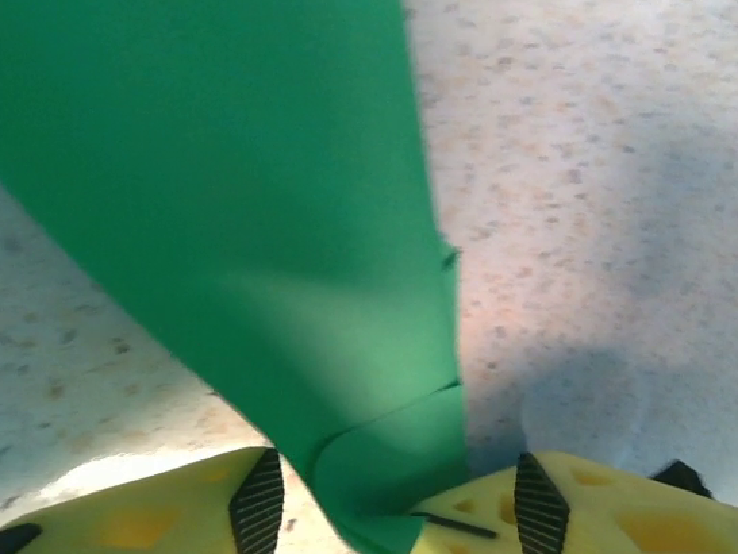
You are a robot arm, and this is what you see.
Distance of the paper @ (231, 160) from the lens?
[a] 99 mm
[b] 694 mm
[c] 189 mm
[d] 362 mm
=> [a]
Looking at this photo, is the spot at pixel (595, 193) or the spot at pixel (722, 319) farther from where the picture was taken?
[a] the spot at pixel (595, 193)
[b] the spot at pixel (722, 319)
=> [b]
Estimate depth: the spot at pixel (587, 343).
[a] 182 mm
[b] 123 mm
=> [a]
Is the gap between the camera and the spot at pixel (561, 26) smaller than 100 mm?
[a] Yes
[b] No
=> [b]
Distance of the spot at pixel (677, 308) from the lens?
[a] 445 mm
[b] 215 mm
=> [b]
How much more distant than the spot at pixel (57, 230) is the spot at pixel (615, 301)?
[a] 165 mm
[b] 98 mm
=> [b]
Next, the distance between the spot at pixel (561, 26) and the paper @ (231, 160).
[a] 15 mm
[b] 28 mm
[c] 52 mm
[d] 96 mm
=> [d]
